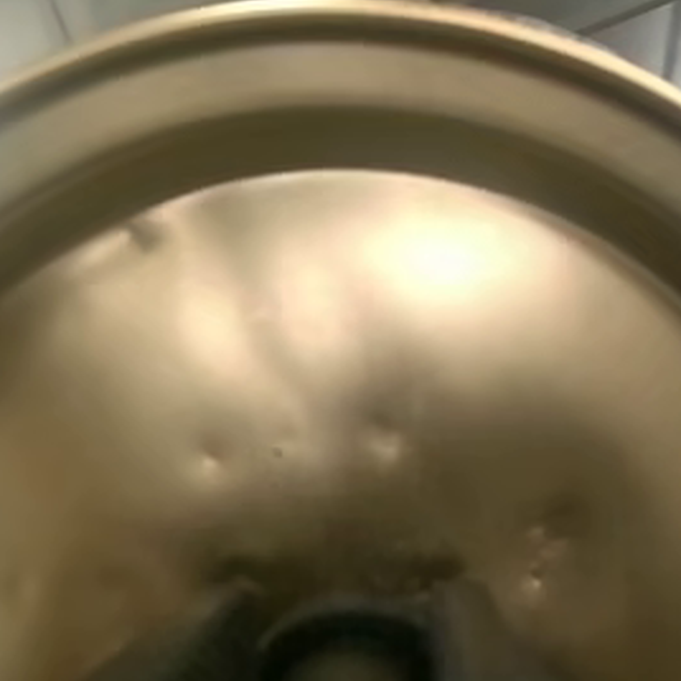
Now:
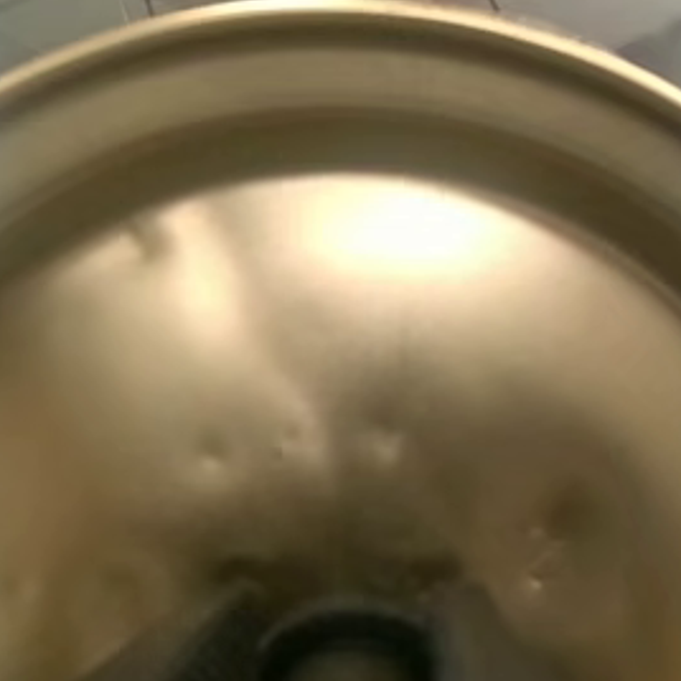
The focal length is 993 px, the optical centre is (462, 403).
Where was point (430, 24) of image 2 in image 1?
moved
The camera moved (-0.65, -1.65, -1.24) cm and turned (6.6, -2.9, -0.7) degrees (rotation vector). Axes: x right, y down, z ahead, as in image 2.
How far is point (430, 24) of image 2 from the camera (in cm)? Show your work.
In image 1: it moved, so can't triangulate
Depth ≈ 12.0 cm
